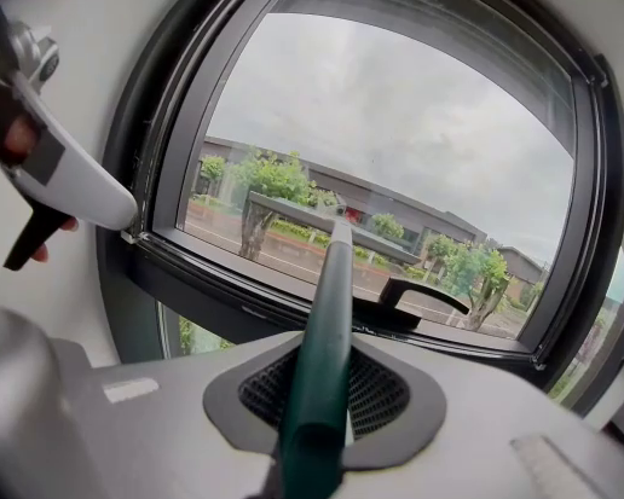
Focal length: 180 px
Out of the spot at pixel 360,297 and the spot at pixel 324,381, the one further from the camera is the spot at pixel 360,297.
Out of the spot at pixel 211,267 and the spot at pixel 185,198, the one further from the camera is the spot at pixel 185,198.
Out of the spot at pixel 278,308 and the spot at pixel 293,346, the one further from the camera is the spot at pixel 278,308.
